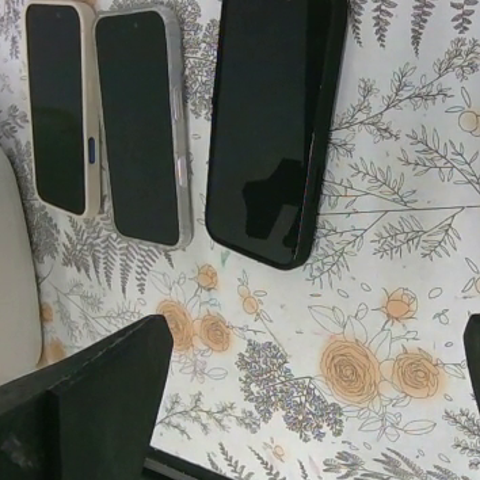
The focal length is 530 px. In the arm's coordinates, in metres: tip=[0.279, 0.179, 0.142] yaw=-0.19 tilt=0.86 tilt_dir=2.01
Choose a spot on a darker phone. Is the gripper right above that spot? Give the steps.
Darker phone: pixel (282, 27)
Spot straight below the gripper: (471, 253)
Error right in the picture ≈ -0.097 m
Error up in the picture ≈ 0.111 m
Picture right, in the arm's axes = (cos(yaw), sin(yaw)) = (cos(-0.19), sin(-0.19)) = (0.982, -0.189)
Picture up, in the arm's axes = (-sin(yaw), cos(yaw)) = (0.189, 0.982)
Move = error right × picture right + error up × picture up = -0.097 × (0.982, -0.189) + 0.111 × (0.189, 0.982) = (-0.074, 0.127) m
New position = tip + move = (0.279, 0.179) + (-0.074, 0.127) = (0.205, 0.306) m
Distance to move = √((-0.074)² + 0.127²) = 0.147 m
Lined up (within 0.02 m)? 0.147 ≥ 0.02, so no
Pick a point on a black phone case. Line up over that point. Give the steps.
Black phone case: pixel (316, 167)
Spot straight below the gripper: (471, 253)
Error right in the picture ≈ -0.081 m
Error up in the picture ≈ 0.040 m
Picture right, in the arm's axes = (cos(yaw), sin(yaw)) = (cos(-0.19), sin(-0.19)) = (0.982, -0.189)
Picture up, in the arm's axes = (-sin(yaw), cos(yaw)) = (0.189, 0.982)
Move = error right × picture right + error up × picture up = -0.081 × (0.982, -0.189) + 0.040 × (0.189, 0.982) = (-0.072, 0.055) m
New position = tip + move = (0.279, 0.179) + (-0.072, 0.055) = (0.207, 0.234) m
Distance to move = √((-0.072)² + 0.055²) = 0.091 m
Already lined up (within 0.02 m)? 0.091 ≥ 0.02, so no
